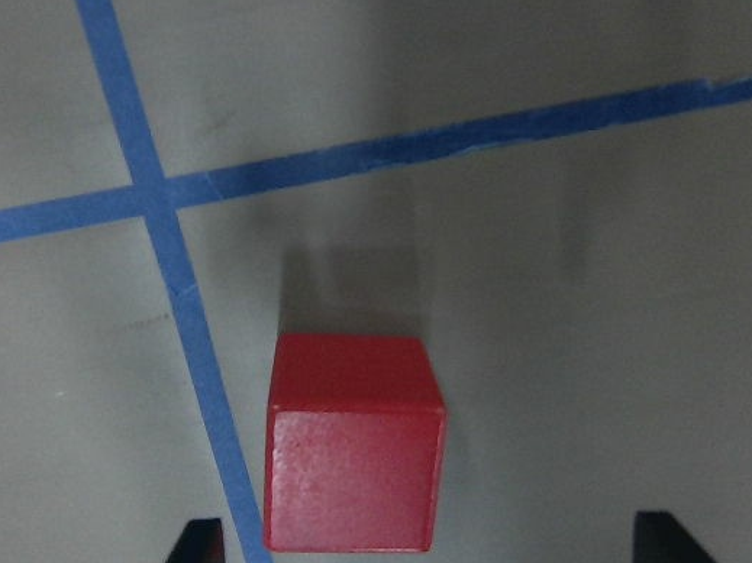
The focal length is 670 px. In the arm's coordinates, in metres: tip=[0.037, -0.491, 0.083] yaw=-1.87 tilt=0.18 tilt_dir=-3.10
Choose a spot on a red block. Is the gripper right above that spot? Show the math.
Red block: at (355, 446)
Going straight down, the gripper lands at: (409, 461)
Offset right in the image ≈ -0.014 m
Offset up in the image ≈ 0.006 m
Image right, in the arm's axes = (cos(yaw), sin(yaw)) = (cos(-1.87), sin(-1.87)) = (-0.295, -0.956)
Image up, in the arm's axes = (-sin(yaw), cos(yaw)) = (0.956, -0.295)
Move = offset right × image right + offset up × image up = -0.014 × (-0.295, -0.956) + 0.006 × (0.956, -0.295) = (0.010, 0.012) m
New position = tip + move = (0.037, -0.491) + (0.010, 0.012) = (0.047, -0.479) m
Distance to move = √(0.010² + 0.012²) = 0.016 m
Lined up (within 0.02 m)? 0.016 < 0.02, so yes
